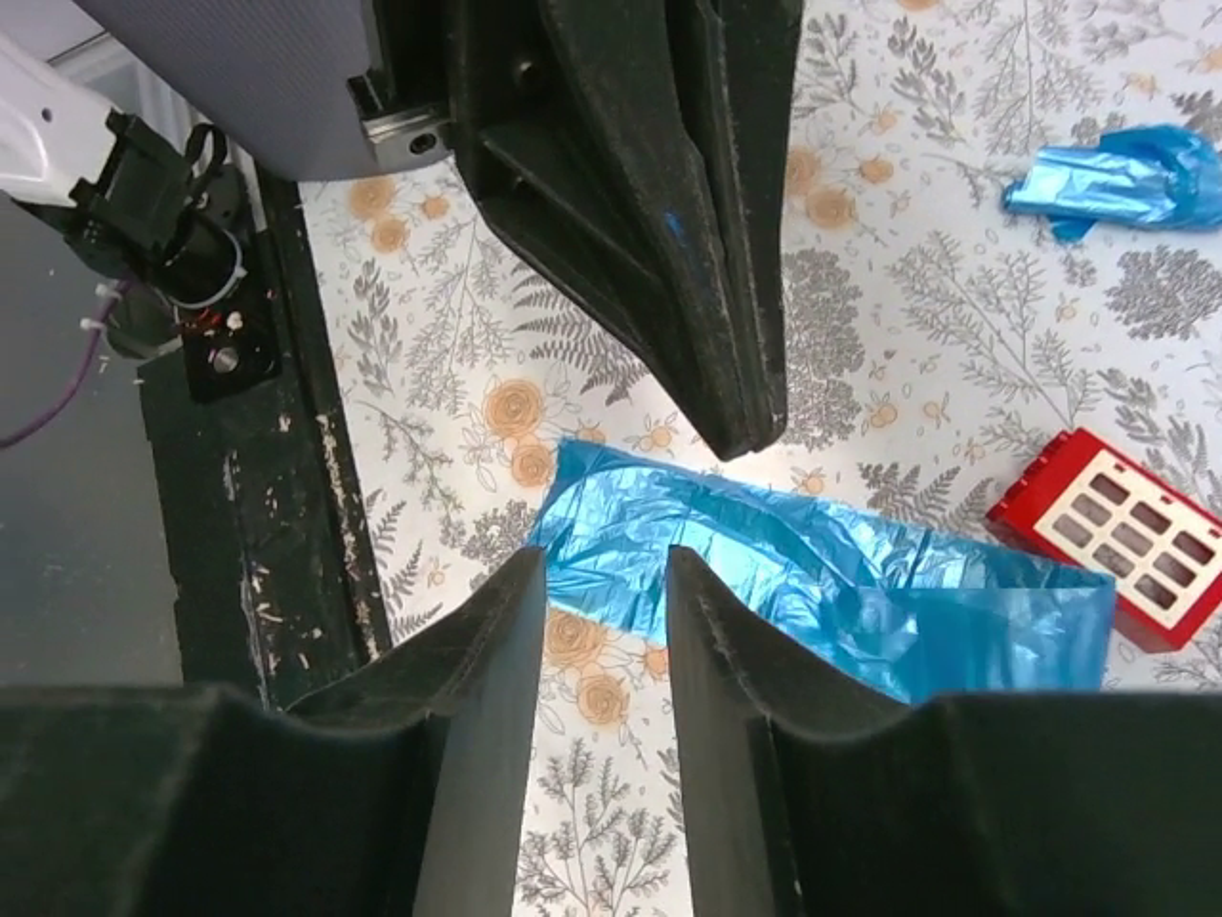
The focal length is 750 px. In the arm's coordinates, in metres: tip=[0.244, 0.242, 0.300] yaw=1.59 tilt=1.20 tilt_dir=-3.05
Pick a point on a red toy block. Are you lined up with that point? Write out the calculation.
Red toy block: pixel (1083, 507)
Spot straight below the gripper: (712, 662)
Gap right in the picture ~ 0.188 m
Gap up in the picture ~ 0.069 m
Picture right, in the arm's axes = (cos(yaw), sin(yaw)) = (cos(1.59), sin(1.59)) = (-0.019, 1.000)
Picture up, in the arm's axes = (-sin(yaw), cos(yaw)) = (-1.000, -0.019)
Move = gap right * picture right + gap up * picture up = 0.188 * (-0.019, 1.000) + 0.069 * (-1.000, -0.019) = (-0.073, 0.187) m
Goal = tip + move = (0.244, 0.242) + (-0.073, 0.187) = (0.171, 0.429) m
Length of the move = sqrt((-0.073)**2 + 0.187**2) = 0.201 m
Lined up (within 0.02 m)? 0.201 >= 0.02, so no
